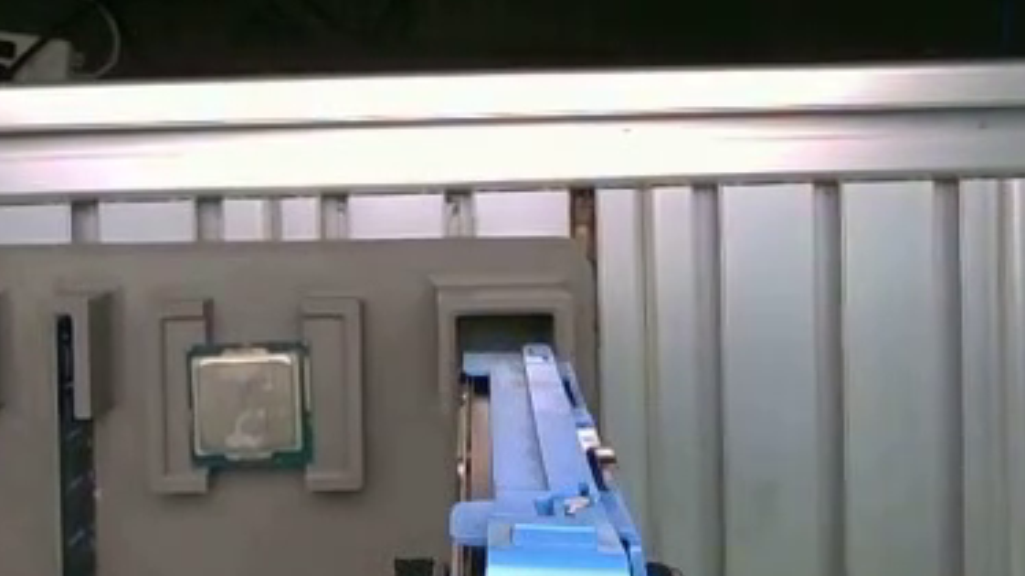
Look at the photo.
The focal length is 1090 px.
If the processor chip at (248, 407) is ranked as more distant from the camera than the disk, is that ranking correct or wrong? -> Correct
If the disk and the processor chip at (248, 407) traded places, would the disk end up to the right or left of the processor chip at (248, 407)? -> Left
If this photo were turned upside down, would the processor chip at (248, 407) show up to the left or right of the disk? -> Right
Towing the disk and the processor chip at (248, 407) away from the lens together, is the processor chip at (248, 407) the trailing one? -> No
